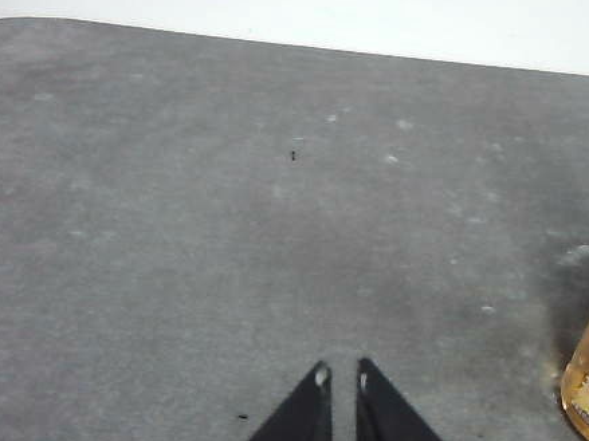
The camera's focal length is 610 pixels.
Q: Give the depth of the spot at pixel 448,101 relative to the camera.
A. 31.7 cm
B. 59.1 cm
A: B
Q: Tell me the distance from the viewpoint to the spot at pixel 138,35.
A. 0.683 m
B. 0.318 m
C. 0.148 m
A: A
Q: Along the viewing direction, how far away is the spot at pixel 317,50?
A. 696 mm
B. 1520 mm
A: A
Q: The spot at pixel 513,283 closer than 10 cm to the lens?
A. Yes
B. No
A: B
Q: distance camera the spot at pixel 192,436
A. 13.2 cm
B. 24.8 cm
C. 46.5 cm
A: B
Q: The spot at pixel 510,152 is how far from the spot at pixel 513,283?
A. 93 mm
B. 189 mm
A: B
